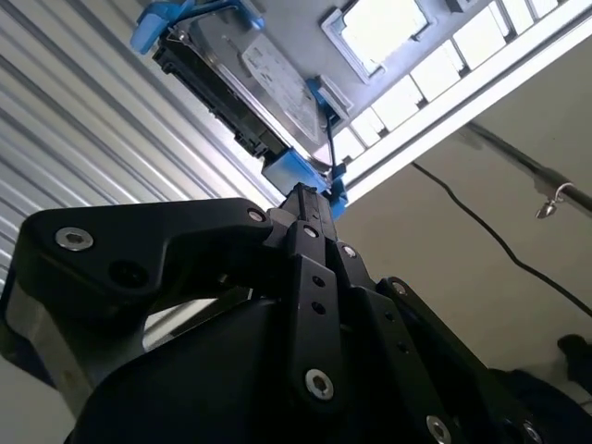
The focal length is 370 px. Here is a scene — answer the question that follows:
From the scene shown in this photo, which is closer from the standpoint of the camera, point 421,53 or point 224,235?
point 224,235

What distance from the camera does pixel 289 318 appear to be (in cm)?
8.0

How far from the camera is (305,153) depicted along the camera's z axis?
17.4 centimetres

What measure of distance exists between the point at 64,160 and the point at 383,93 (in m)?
0.298

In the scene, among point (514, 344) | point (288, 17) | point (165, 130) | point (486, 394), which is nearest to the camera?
point (486, 394)

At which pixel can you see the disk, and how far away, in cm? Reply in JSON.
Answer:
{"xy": [269, 83], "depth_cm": 19.4}

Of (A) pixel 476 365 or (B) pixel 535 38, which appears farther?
(B) pixel 535 38

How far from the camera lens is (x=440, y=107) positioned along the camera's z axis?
31.6cm

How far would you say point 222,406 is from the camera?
6.1cm

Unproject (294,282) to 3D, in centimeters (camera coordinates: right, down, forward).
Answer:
(0.0, 1.6, 9.2)

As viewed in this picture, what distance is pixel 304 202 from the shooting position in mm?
144

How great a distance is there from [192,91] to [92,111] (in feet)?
0.702

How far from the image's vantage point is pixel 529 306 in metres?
1.604

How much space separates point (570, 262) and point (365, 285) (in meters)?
1.742

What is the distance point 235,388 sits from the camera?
0.214ft

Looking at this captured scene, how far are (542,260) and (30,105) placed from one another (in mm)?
1696

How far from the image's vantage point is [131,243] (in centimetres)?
7.7

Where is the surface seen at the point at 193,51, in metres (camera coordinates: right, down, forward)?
(-0.041, -0.069, 0.148)
